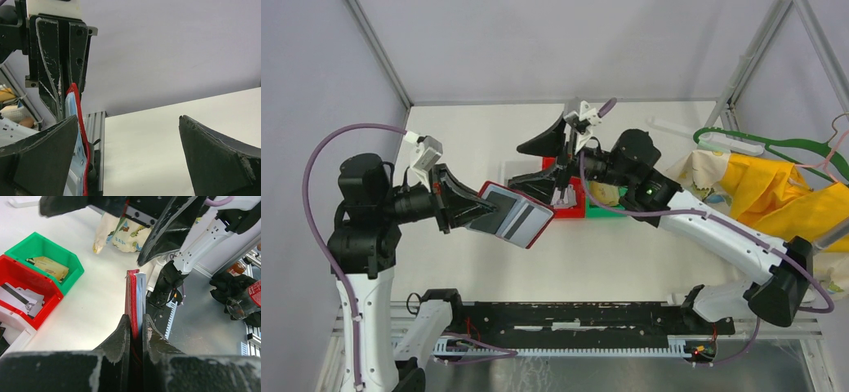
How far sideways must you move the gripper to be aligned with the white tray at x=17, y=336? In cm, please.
left: 30.1
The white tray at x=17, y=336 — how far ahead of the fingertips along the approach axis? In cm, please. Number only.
11.5
